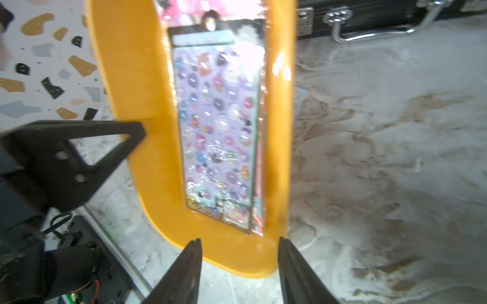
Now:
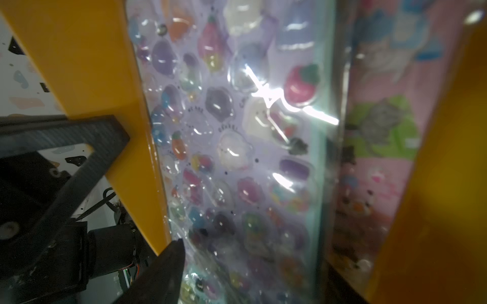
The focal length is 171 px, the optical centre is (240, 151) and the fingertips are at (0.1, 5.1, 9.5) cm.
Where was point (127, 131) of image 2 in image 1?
[147, 130]
